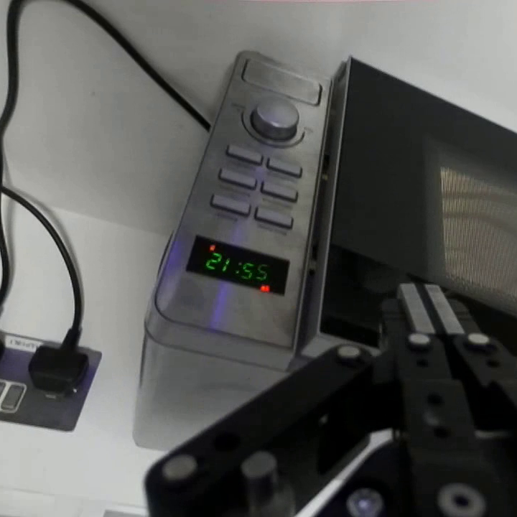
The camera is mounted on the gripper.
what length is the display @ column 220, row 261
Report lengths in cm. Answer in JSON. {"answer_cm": 5.4}
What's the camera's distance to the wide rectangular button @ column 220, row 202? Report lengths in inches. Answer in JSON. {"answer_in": 11.4}
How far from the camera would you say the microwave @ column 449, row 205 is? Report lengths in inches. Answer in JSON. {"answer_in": 13.2}
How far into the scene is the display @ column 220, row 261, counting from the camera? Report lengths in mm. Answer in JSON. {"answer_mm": 271}
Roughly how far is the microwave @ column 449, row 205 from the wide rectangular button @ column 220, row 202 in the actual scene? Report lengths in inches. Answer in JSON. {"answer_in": 6.0}
